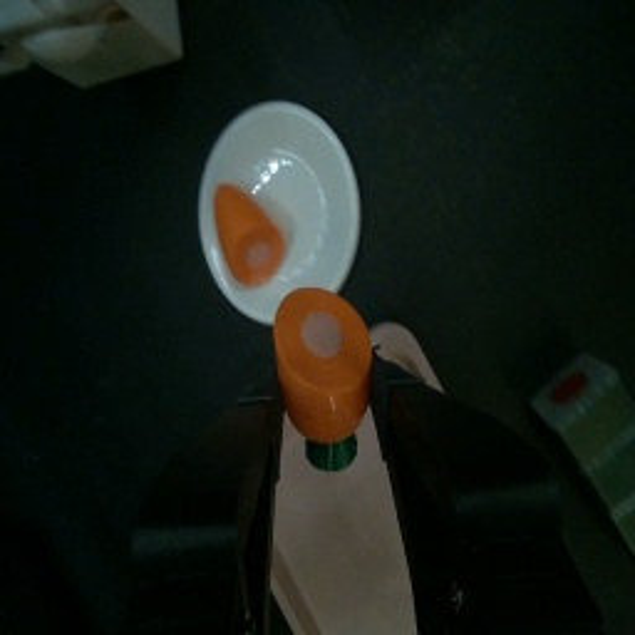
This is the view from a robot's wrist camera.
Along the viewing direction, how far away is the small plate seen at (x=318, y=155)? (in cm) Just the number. 26.2
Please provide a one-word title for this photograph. Grasping
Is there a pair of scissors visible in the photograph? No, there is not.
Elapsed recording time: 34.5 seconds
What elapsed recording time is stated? 34.5 seconds
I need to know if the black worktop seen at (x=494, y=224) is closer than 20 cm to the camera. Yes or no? no
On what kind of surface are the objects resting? The objects are resting on a dark, plain surface.
